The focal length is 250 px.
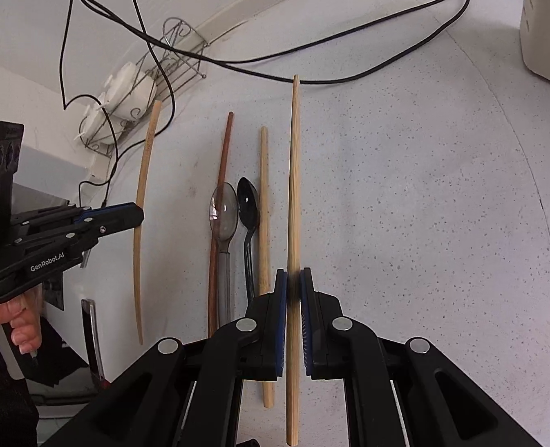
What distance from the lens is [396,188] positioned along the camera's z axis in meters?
0.152

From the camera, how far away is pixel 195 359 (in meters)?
0.068

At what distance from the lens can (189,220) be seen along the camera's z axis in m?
0.253

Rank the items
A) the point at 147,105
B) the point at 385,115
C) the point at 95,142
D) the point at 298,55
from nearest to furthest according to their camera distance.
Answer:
the point at 385,115, the point at 298,55, the point at 147,105, the point at 95,142

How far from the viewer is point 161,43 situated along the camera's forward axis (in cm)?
17.9

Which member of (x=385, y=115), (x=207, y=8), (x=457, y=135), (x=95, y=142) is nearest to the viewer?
(x=457, y=135)

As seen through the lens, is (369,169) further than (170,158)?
No

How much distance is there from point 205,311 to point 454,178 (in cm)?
22.9

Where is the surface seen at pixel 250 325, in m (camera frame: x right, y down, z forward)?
(-0.008, 0.033, 0.077)

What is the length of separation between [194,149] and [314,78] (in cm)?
15.7

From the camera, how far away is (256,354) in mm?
69

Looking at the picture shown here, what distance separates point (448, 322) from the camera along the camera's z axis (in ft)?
0.387

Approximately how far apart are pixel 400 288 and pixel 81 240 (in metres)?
0.210

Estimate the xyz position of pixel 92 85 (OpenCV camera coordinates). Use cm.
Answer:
(-38.8, -28.0, 36.2)

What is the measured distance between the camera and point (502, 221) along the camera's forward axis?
10.9 centimetres

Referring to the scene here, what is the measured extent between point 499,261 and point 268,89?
252mm

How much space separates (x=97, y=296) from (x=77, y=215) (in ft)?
0.997

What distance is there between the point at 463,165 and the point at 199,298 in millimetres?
246

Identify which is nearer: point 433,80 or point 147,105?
point 433,80

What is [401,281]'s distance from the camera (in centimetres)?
14.0

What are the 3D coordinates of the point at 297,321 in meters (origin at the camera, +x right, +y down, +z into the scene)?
(0.011, 0.050, 0.121)

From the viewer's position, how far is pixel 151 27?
0.282 m

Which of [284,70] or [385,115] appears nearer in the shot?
[385,115]
